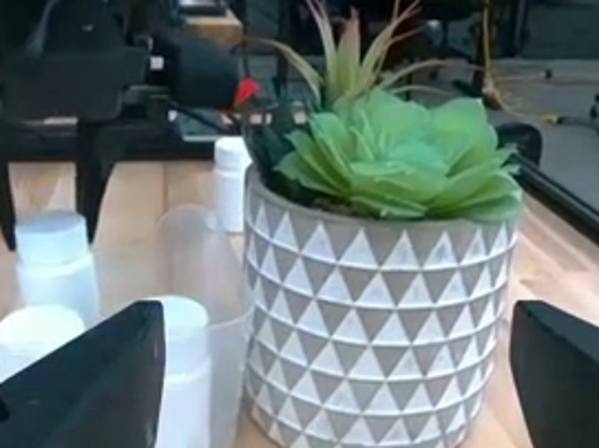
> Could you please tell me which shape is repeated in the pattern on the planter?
The pattern on the planter is made of repeated triangles.
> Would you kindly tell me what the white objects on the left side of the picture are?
They are white bottles with white caps.
> Is the camera more than 10 cm away from the potted plant at (396, 140)? Return a boolean.
True
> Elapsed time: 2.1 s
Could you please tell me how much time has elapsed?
The elapsed time is 2.1 s.
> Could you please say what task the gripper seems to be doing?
The gripper seems to be reaching around the planter, perhaps to pick it up.
> Please tell me the depth of the white pot at (379, 329) as seen from the camera.
30.8 cm
